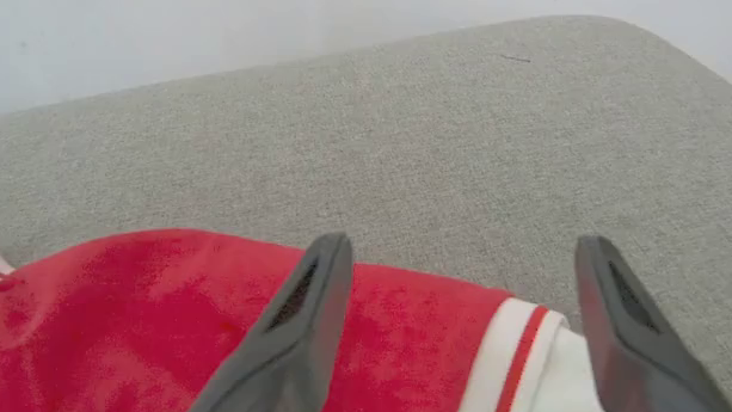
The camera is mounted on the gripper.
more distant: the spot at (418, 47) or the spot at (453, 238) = The spot at (418, 47).
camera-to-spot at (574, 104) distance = 30.7 centimeters.
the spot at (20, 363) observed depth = 17.6 centimeters.
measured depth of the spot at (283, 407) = 8.2 centimeters.
